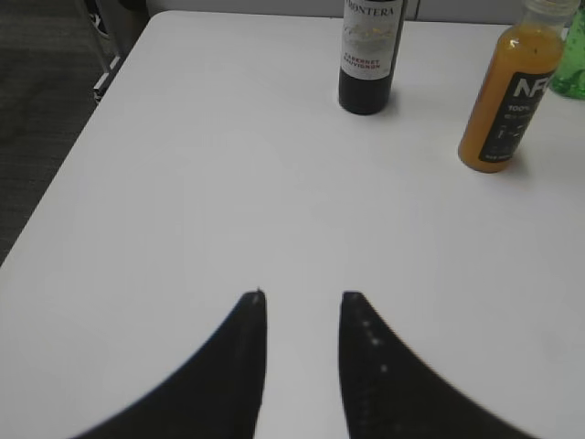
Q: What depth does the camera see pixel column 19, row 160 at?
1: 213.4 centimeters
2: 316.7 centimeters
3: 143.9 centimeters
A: 3
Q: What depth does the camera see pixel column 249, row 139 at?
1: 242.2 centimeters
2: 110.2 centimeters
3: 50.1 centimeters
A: 3
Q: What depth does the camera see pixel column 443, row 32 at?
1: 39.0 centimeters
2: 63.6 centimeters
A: 2
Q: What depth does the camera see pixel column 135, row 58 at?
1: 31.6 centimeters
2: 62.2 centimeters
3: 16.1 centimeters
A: 2
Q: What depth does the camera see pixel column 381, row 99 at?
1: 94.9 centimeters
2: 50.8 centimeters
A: 2
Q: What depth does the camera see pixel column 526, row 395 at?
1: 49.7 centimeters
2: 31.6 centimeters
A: 2
